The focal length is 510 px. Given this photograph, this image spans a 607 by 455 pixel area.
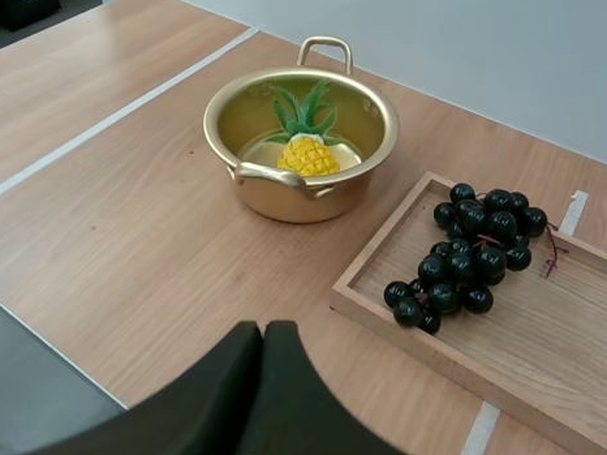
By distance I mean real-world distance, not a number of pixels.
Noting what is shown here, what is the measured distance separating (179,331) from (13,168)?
25.1cm

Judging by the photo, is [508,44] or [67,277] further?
[508,44]

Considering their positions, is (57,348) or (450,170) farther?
(450,170)

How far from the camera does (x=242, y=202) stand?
45.4 centimetres

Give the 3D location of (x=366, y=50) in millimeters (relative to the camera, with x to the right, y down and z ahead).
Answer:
(75, -212, 590)

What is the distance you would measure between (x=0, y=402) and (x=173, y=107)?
0.859m

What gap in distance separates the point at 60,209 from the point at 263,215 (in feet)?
0.586

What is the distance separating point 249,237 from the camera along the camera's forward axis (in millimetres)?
431

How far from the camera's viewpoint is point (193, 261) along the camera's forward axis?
41.5 cm

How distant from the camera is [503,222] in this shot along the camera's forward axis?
356 mm

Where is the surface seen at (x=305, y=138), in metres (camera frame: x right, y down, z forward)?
(0.002, -0.078, 0.442)

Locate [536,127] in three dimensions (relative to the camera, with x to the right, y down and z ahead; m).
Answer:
(0.249, -0.107, 0.525)

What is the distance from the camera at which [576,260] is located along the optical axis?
407 mm

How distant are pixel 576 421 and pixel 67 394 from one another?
1.044m

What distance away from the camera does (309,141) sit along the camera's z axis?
435 millimetres

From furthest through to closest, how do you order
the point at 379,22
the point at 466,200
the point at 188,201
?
the point at 379,22 → the point at 188,201 → the point at 466,200

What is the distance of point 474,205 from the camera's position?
1.262ft

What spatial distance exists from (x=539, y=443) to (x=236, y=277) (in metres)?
0.243

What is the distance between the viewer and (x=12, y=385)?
109.4 cm

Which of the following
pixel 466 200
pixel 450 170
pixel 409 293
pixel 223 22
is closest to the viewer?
pixel 409 293

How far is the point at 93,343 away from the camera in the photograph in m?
0.366

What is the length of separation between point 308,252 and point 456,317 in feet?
0.423
